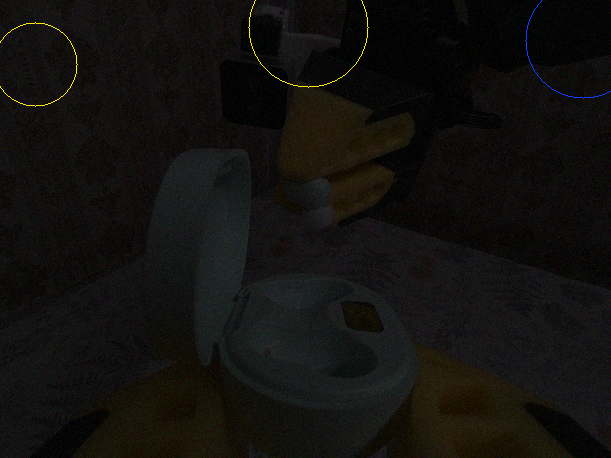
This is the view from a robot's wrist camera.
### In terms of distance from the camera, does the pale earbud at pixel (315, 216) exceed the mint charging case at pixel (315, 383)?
Yes

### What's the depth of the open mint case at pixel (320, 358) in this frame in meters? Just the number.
0.075

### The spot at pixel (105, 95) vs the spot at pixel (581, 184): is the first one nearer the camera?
Yes

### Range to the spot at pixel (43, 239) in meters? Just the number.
0.506

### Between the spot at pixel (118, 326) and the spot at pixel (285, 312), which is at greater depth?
spot at pixel (118, 326)

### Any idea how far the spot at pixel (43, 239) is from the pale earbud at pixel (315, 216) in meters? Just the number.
0.509

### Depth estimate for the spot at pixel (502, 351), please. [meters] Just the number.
0.464

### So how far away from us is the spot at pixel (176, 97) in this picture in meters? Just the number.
0.624

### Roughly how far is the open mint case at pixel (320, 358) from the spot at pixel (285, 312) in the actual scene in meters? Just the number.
0.014

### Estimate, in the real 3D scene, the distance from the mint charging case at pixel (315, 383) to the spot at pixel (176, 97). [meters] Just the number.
0.656

